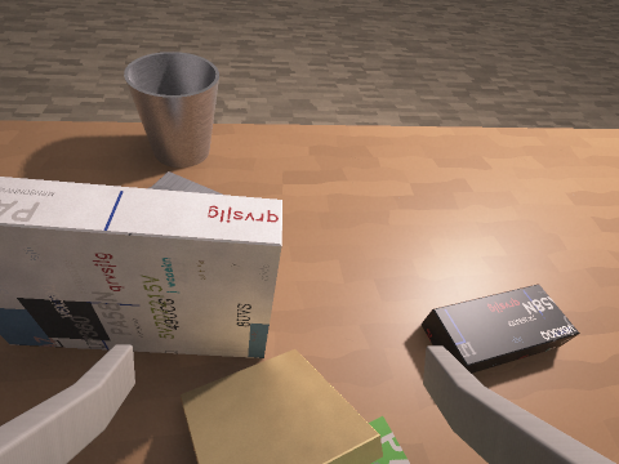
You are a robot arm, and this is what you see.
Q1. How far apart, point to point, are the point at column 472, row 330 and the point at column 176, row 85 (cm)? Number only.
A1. 31

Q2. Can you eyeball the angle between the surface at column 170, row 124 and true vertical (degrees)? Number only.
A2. 8

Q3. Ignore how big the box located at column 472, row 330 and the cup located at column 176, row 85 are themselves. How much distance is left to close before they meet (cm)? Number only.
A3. 23

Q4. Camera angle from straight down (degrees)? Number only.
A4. 42

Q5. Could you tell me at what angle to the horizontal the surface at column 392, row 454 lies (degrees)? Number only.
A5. 0

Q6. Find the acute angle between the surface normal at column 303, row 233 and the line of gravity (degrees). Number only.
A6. 0

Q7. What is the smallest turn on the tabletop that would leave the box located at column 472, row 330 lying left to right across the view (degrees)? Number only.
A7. 19

